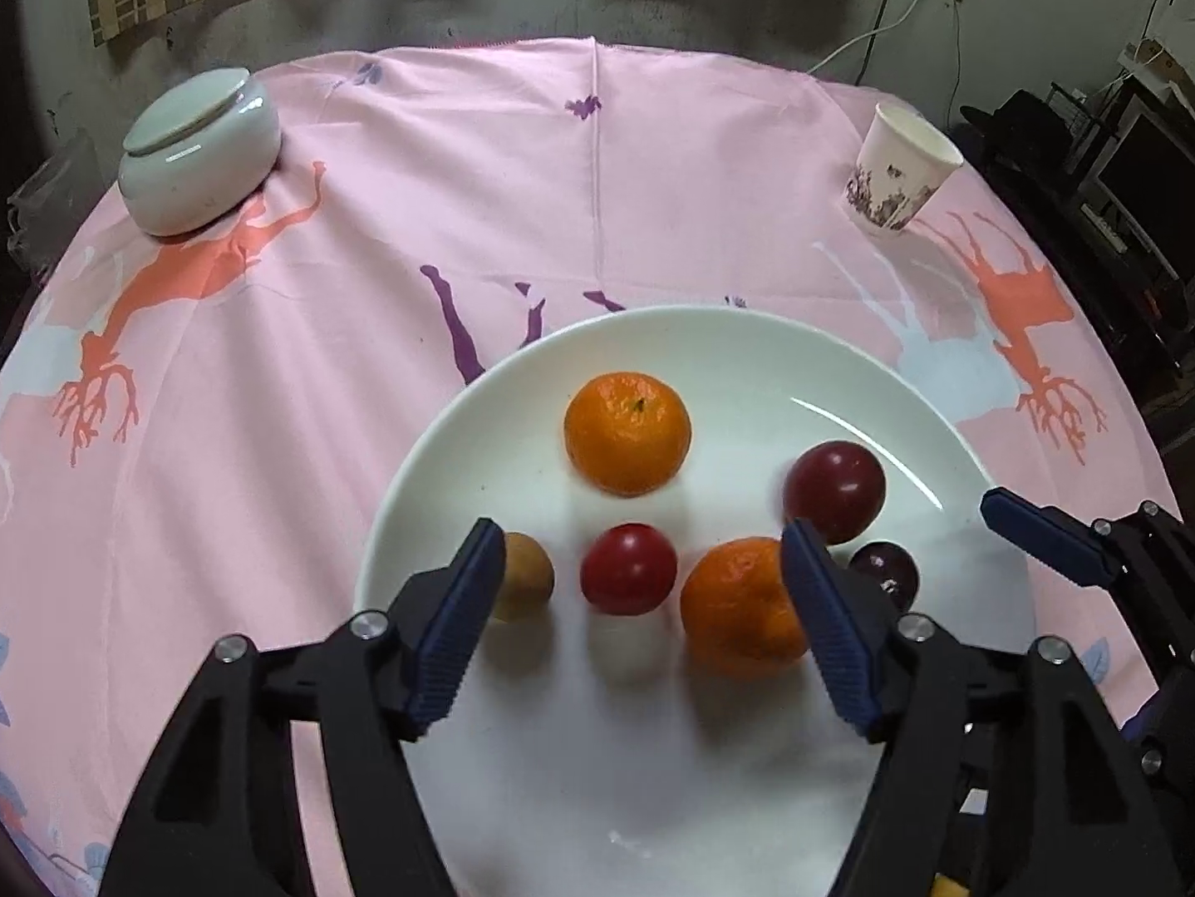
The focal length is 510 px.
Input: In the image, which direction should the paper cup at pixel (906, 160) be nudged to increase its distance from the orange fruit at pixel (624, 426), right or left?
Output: right
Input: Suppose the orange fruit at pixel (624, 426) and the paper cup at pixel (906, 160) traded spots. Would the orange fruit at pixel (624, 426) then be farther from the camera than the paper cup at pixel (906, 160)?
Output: yes
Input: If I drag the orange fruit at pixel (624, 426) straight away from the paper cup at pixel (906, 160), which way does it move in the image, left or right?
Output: left
